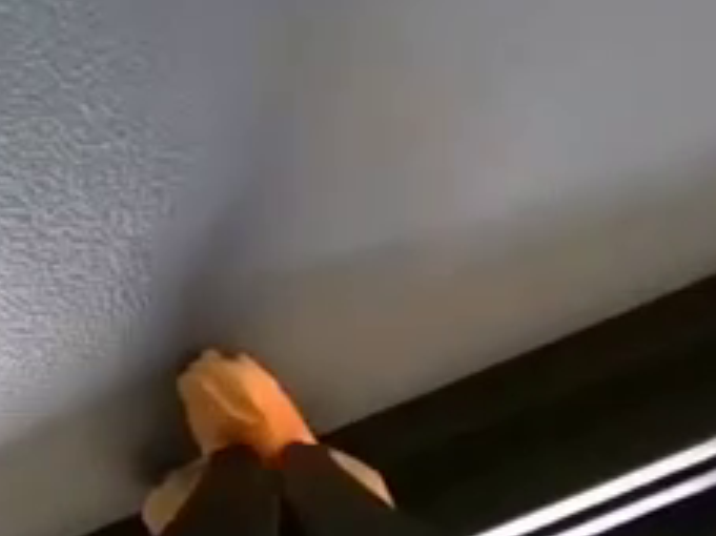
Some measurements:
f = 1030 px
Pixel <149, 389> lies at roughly 10.9 cm from the camera.
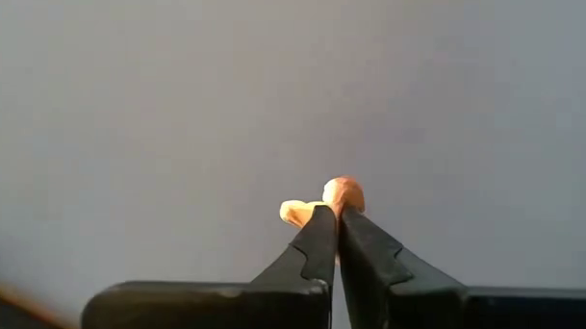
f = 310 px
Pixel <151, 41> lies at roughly 16.1 cm from the camera.
